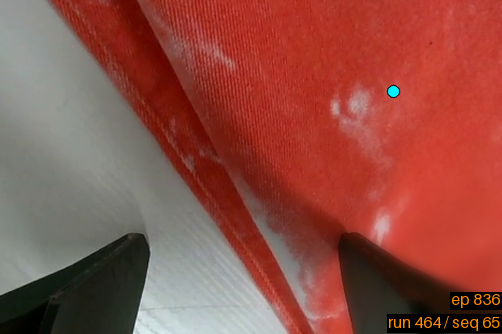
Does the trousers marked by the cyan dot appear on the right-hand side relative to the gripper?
Yes
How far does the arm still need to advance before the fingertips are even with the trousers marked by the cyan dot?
About 43 millimeters
